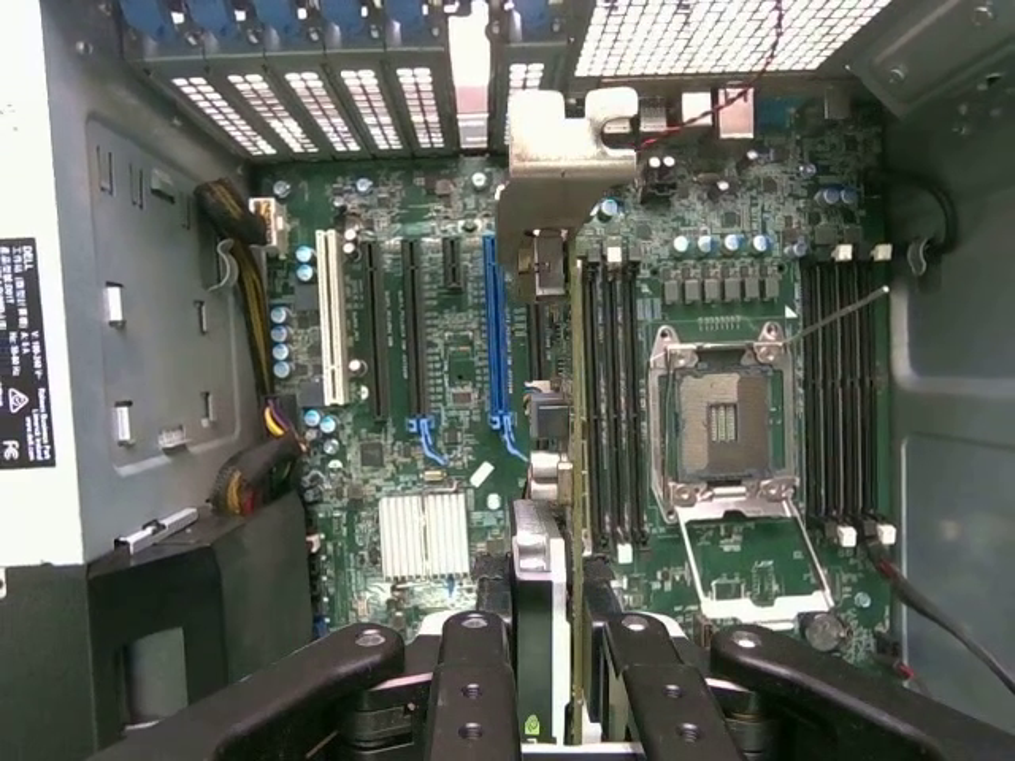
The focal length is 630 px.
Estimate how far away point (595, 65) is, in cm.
27.1
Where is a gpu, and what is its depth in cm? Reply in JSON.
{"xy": [541, 571], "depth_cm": 13.4}
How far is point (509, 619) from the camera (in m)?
0.12
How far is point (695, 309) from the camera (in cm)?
32.2
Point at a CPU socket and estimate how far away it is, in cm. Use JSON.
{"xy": [722, 422], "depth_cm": 32.3}
